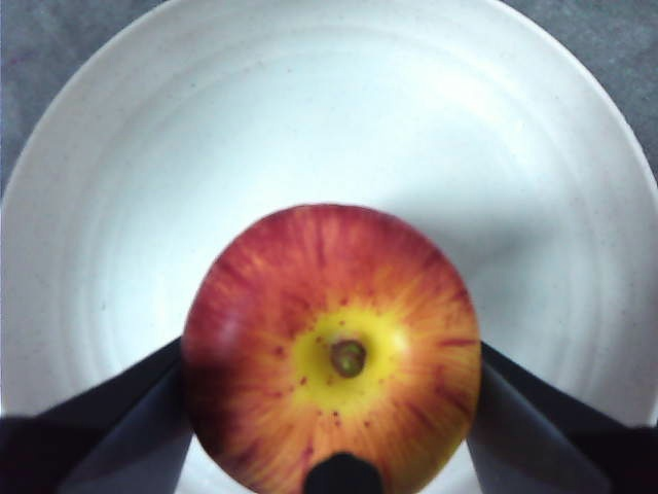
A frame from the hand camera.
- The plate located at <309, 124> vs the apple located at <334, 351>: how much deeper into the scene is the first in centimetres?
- roughly 7.8 cm
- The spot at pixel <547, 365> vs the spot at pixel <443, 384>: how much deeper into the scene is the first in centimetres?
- roughly 5.5 cm
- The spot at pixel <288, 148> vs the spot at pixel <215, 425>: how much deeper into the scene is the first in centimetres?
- roughly 7.7 cm
